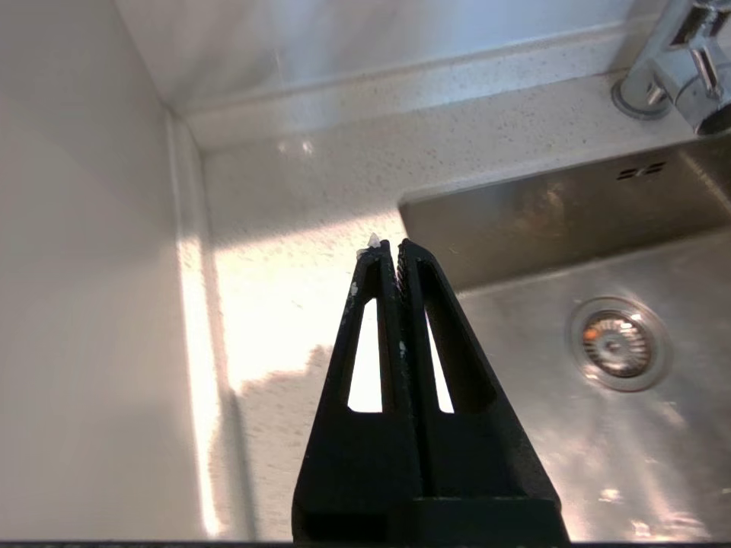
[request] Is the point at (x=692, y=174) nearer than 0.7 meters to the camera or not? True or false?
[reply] True.
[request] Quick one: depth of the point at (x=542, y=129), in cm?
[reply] 48.7 centimeters.
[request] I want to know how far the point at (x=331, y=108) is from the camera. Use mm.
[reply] 482 millimeters.
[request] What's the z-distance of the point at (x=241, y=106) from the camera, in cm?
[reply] 45.7 centimeters.
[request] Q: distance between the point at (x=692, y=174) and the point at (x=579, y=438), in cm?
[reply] 30.4 centimeters.
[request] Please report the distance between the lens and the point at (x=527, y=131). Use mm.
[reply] 488 millimeters.
